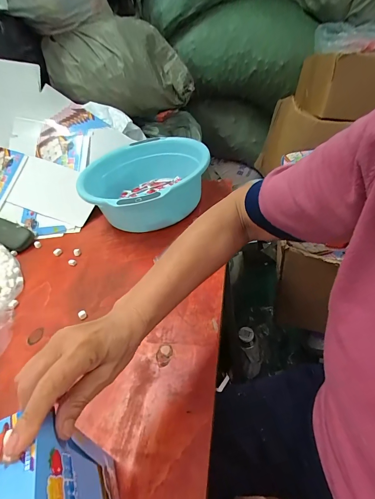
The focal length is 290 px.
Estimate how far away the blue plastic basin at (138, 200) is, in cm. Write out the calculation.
Edge pixels: (77, 193), (210, 158)
Physical span ≈ 32.0 cm
Span in pixels = sqrt((210 - 77)^2 + (193 - 158)^2) = 138 px
Distance from the camera = focal length * physical span / span in pixels = 290 * 32.0 / 138 = 67.2 cm
